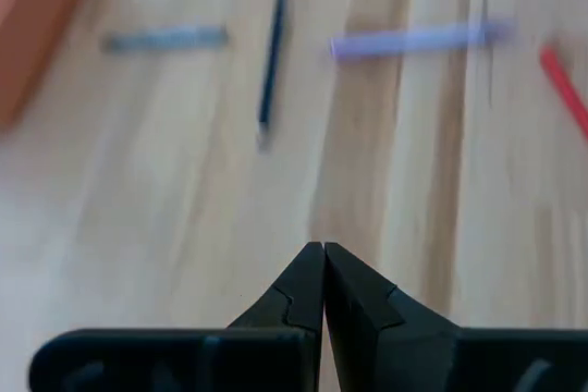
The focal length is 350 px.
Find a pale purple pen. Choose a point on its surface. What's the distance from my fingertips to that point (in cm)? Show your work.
Where the fingertips would meet: pixel (329, 260), depth ≈ 11.0 cm
Pale purple pen: pixel (464, 34), depth ≈ 25.2 cm
Forward = object depth - fingertip depth = 25.2 - 11.0 = 14.2 cm
Right of the fingertips ≈ 11.1 cm
Down from the fingertips ≈ -13.8 cm
Distance = sqrt(forward^2 + right^2 + down^2) = sqrt(14.2^2 + 11.1^2 + (-13.8)^2) = 22.7 cm
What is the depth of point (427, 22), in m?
0.255
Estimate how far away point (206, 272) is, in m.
0.200
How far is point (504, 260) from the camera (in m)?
0.204
